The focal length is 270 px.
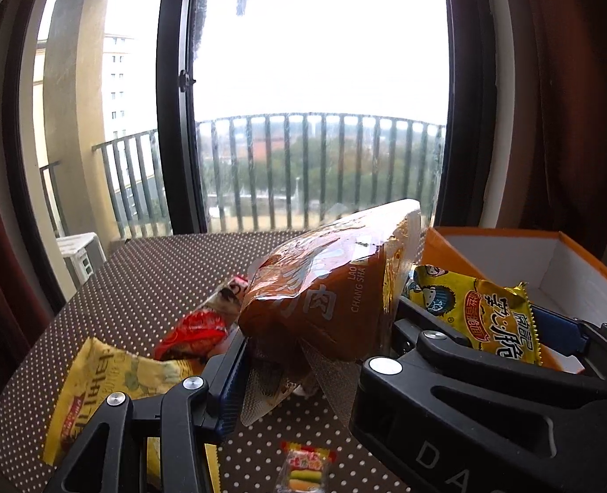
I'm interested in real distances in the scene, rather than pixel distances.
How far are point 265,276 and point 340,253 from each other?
0.103 feet

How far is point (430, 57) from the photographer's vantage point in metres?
0.553

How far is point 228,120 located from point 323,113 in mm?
251

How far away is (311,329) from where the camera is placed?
9.2 cm

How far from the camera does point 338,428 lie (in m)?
0.216

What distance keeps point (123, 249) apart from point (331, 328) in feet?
2.218

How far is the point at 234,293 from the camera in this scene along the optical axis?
30.5 centimetres

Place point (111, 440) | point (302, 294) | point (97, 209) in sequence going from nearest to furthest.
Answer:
point (111, 440)
point (302, 294)
point (97, 209)

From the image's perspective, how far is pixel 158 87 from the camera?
1.742 ft

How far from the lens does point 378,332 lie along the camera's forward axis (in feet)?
0.317

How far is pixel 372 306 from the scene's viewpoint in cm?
9.5

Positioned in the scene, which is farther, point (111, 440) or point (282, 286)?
point (282, 286)

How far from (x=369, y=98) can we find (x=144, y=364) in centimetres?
73.4

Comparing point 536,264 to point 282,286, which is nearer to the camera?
point 282,286

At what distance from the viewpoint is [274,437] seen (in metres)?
0.209

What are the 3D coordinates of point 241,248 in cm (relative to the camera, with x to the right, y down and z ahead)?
(-12.8, 0.3, 55.7)

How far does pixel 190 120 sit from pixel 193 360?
0.620 m

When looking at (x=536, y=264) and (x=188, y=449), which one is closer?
(x=188, y=449)

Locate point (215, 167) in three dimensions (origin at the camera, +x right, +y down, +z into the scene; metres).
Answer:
(-0.249, -0.223, 0.716)

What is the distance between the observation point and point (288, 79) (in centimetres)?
60.9

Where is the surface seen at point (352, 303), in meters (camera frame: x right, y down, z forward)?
(0.017, 0.020, 0.094)

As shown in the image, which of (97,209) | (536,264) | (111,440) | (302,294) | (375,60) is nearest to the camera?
(111,440)

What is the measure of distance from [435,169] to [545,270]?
0.457 metres
